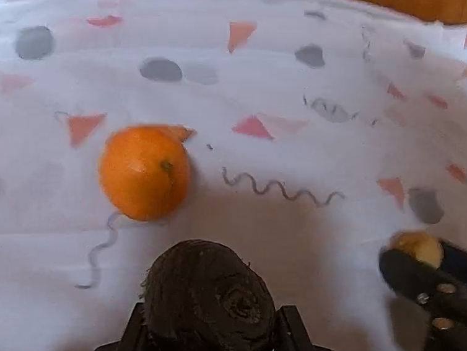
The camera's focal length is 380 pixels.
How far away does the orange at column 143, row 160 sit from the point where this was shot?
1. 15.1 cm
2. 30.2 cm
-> 1
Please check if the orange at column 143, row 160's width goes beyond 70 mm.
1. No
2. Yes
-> 1
